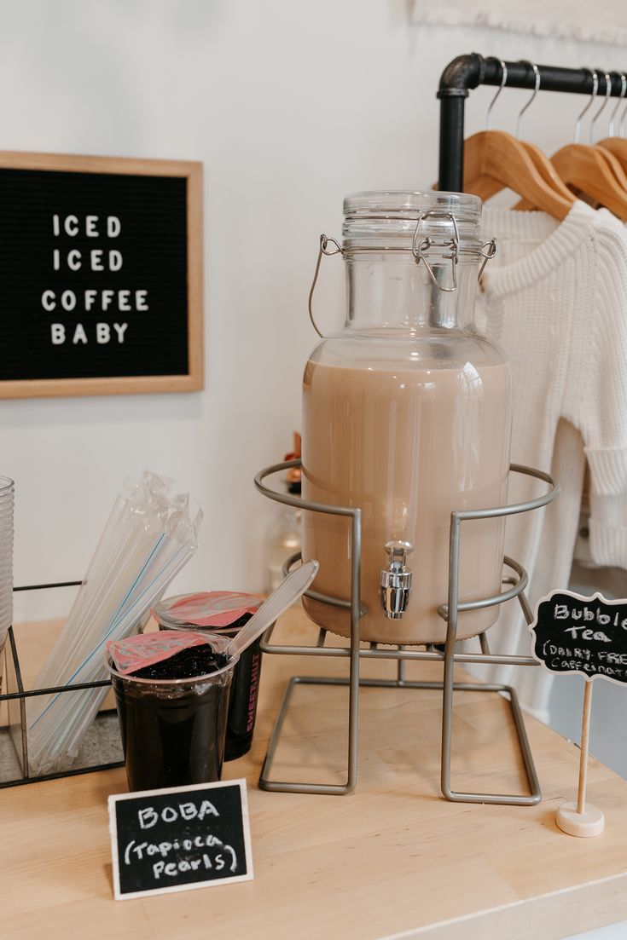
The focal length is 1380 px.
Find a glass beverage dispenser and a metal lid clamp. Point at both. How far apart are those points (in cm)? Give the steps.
Glass beverage dispenser: at (408, 421), depth ≈ 98.6 cm
Metal lid clamp: at (415, 249), depth ≈ 100.5 cm
Offset across the image ≈ 12.6 cm
Depth offset = 100.5 - 98.6 = 1.9 cm
Distance = sqrt(offset across the image^2 + depth offset^2) = sqrt(12.6^2 + 1.9^2) = 12.7 cm
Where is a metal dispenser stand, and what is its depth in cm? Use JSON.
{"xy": [408, 654], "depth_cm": 101.3}
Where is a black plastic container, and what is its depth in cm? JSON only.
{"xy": [239, 678], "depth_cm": 108.2}
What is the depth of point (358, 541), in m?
1.00
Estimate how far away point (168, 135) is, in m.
1.35
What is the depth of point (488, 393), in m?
1.00
